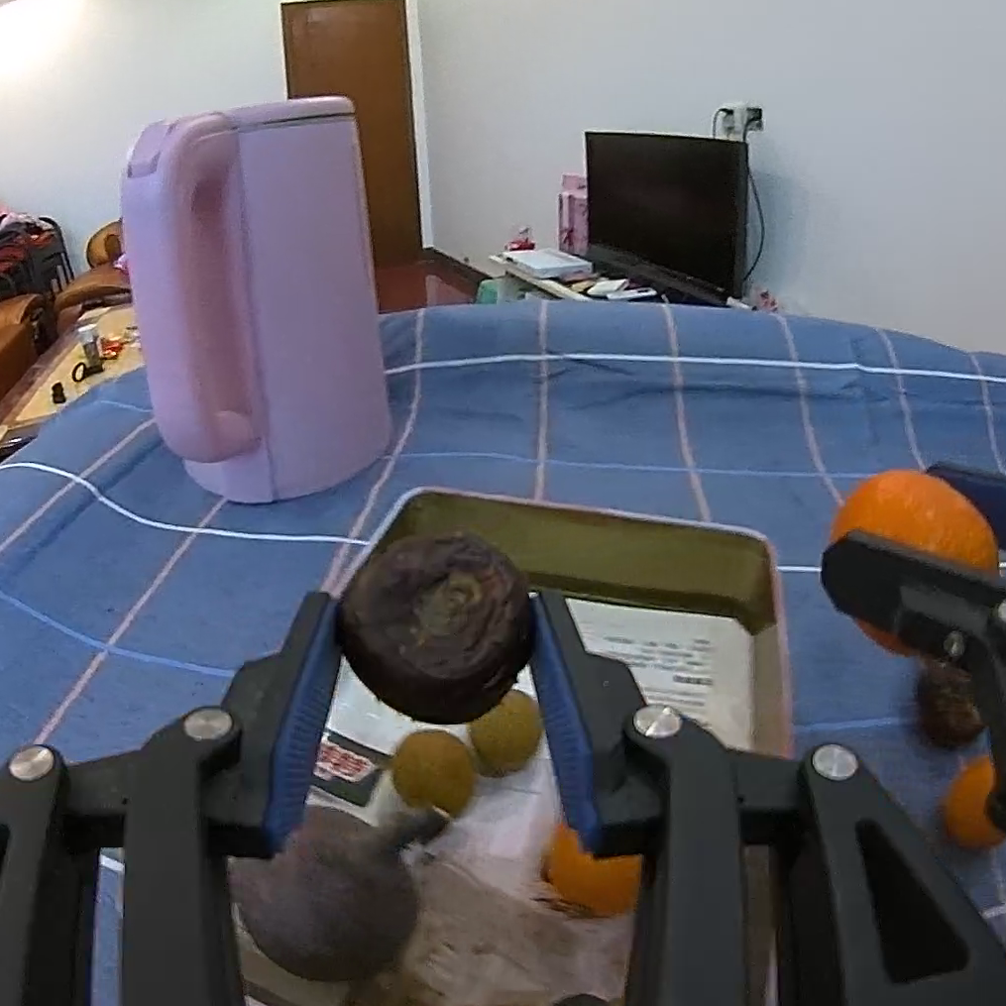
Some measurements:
The pink kettle vs the dark wrinkled passion fruit near (437,624): which is smaller in real life? Return JSON.
Answer:
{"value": "dark wrinkled passion fruit"}
The metal tray near (767,570) is where the small orange near (588,872) has to end up. Which way does it move, left or right? Return JSON.
Answer:
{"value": "right"}
Horizontally in the photo, is the path from the metal tray near (767,570) to the pink kettle to the right or to the left? Return JSON.
Answer:
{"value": "left"}
To be at the small orange near (588,872), must the pink kettle go farther from the camera or closer to it? Return JSON.
Answer:
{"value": "closer"}
right or left: where does the dark wrinkled passion fruit near (437,624) have to go to get to the pink kettle? Return JSON.
Answer:
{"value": "left"}
Which way does the pink kettle need to move relative to the camera to reach the dark wrinkled passion fruit near (437,624), farther or closer? Return JSON.
Answer:
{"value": "closer"}
